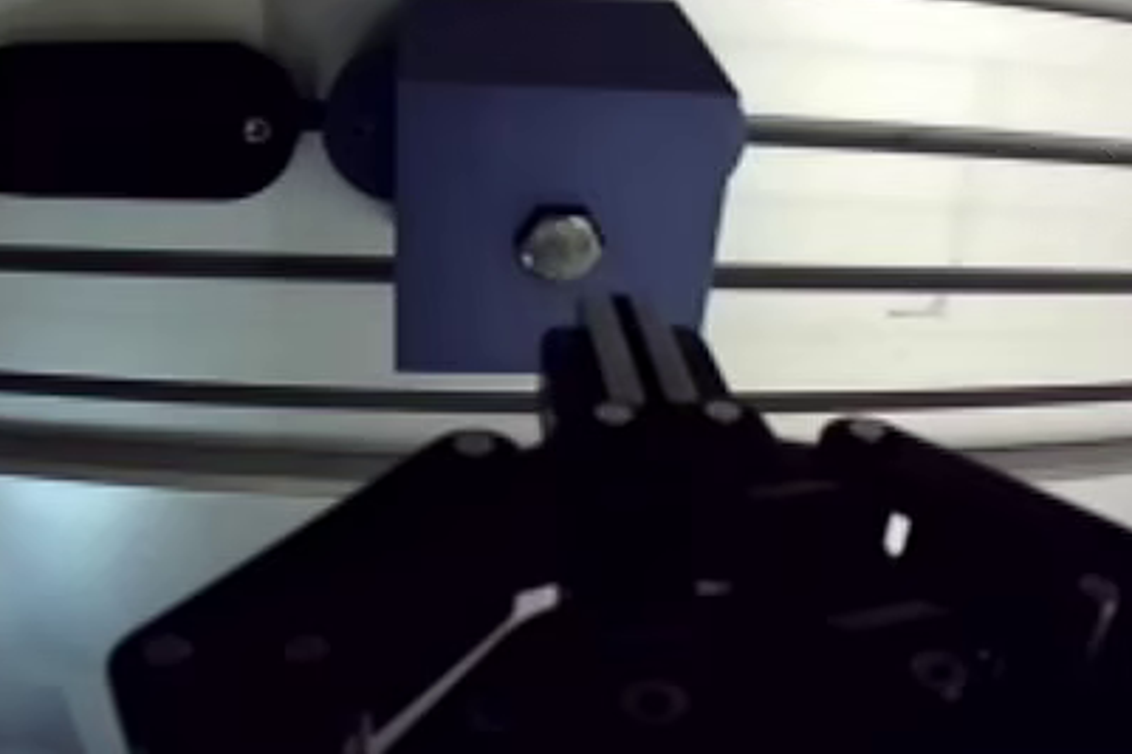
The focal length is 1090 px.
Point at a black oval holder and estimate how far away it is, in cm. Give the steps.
Position in the image: (122, 120)
Edges: (127, 40), (127, 199)
Apparent span = 199 − 40 = 159 px
Physical span ≈ 4.4 cm
Distance from the camera = focal length × physical span / apparent span = 1090 × 4.4 / 159 = 30.2 cm
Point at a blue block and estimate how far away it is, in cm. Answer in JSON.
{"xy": [492, 159], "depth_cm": 23.5}
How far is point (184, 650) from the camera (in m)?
0.10
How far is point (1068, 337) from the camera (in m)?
0.34
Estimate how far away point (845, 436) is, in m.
0.13
